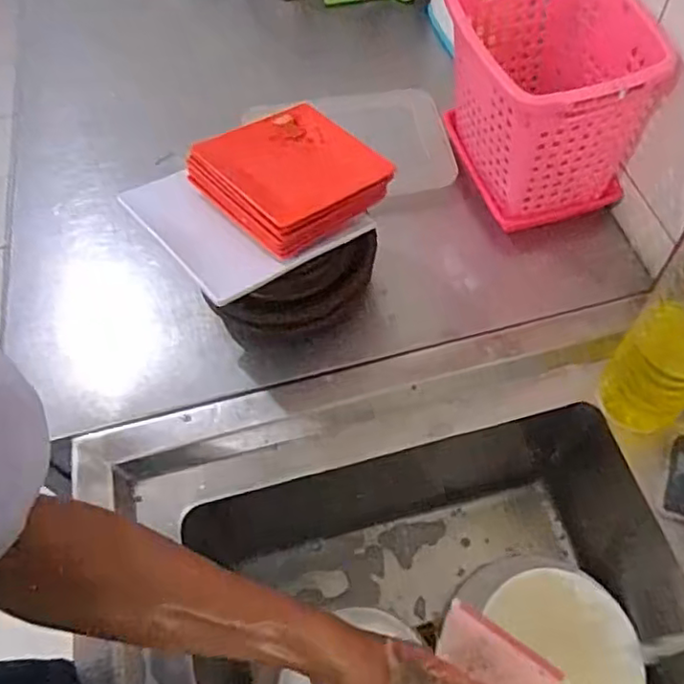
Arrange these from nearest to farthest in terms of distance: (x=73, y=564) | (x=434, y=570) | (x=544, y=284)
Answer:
(x=73, y=564), (x=544, y=284), (x=434, y=570)

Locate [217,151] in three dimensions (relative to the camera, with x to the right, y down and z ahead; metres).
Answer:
(-0.124, -0.190, 0.633)

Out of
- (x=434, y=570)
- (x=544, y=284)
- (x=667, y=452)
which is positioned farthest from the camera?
(x=434, y=570)

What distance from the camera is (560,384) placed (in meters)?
0.695

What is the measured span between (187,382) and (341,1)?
0.756 metres

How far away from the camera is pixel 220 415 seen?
692mm

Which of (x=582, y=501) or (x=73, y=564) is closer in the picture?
(x=73, y=564)

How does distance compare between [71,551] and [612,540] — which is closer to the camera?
[71,551]

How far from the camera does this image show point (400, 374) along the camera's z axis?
702 mm

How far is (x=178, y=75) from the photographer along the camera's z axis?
144.9cm

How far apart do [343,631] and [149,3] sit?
137.6cm

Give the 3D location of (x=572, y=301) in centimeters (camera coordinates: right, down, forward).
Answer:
(28.0, -4.9, 75.6)

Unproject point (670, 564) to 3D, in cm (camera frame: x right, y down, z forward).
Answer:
(41.0, 27.7, 79.4)

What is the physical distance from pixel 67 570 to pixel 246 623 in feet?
0.400

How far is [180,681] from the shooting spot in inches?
23.95

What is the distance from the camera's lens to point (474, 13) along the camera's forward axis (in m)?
0.738

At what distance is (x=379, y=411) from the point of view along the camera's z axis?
0.695 meters

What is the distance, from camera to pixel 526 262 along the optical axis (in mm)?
801

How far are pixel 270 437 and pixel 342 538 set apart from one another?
0.852 ft

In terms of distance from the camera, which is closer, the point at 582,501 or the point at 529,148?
the point at 529,148

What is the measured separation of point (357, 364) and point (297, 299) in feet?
0.327

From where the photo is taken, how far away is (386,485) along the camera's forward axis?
0.869 m

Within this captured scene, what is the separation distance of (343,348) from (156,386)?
21.2 cm
